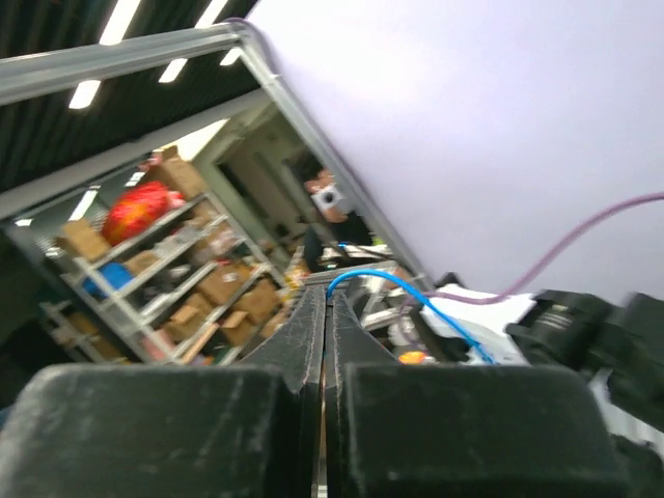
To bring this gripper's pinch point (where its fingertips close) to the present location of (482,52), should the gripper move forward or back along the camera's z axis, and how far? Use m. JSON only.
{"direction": "forward", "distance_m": 0.461}

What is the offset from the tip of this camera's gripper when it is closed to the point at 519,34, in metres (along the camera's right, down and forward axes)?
(0.270, -0.326, 0.429)

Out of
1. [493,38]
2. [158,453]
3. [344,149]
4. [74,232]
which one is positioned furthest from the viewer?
[74,232]

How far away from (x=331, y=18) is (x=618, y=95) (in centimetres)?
45.7

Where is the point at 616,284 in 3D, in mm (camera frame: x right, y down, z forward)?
(498, 63, 707)

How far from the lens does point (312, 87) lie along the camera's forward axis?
2.515ft

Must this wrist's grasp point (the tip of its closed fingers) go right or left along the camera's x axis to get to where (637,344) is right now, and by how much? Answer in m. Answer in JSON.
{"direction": "right", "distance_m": 0.218}

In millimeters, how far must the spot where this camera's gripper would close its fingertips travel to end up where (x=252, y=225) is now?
5100

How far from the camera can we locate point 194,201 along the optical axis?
4086 mm

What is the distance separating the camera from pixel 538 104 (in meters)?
0.613

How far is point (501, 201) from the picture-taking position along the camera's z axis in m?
0.720

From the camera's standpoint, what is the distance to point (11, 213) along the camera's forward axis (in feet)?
10.789

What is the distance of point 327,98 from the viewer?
765mm

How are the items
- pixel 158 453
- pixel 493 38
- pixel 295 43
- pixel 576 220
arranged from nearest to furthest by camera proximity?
1. pixel 158 453
2. pixel 493 38
3. pixel 576 220
4. pixel 295 43

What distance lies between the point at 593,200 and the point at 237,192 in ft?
16.063

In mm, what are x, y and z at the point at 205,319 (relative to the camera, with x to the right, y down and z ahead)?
(-1176, 648, 3736)

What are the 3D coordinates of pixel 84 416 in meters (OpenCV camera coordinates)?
(-0.020, 0.013, 0.032)

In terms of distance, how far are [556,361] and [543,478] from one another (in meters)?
0.374

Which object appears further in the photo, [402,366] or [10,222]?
[10,222]

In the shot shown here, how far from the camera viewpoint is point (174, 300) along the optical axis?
12.022 ft

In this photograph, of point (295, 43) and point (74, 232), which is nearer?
point (295, 43)

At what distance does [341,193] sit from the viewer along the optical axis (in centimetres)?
82.6

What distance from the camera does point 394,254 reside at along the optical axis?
84.3 cm

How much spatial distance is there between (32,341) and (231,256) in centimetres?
189.8

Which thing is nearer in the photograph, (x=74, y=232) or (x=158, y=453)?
(x=158, y=453)

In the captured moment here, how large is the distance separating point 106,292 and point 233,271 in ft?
3.859

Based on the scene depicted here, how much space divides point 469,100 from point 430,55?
9.5 cm
